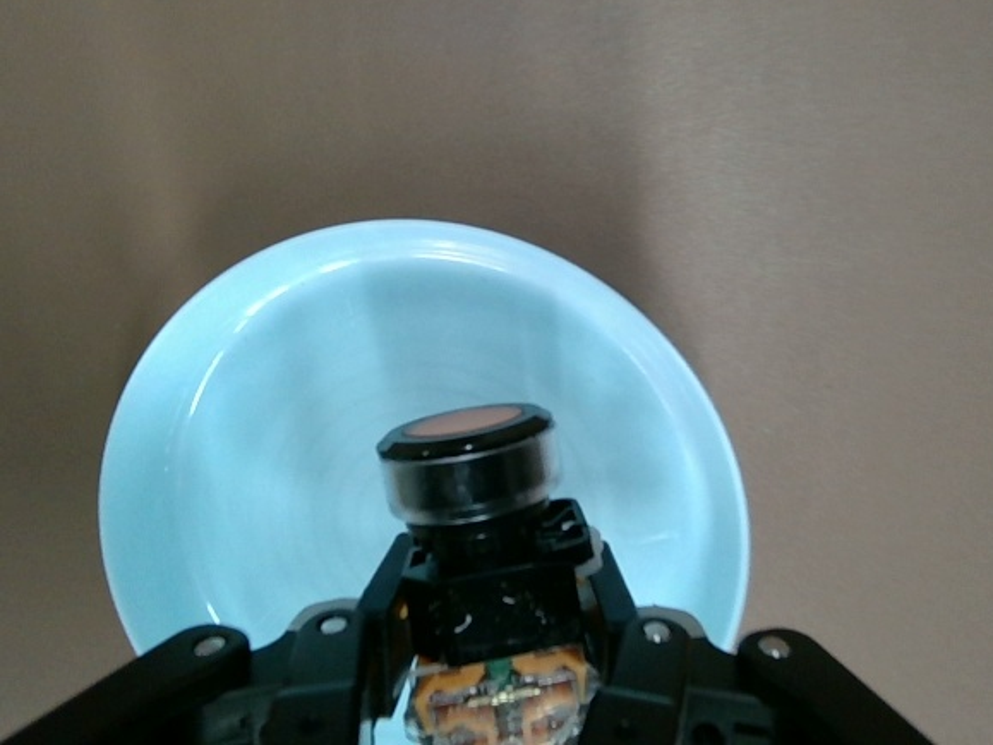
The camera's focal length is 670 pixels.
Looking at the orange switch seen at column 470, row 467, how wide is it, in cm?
3.4 centimetres.
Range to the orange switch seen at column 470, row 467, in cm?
12.5 centimetres.
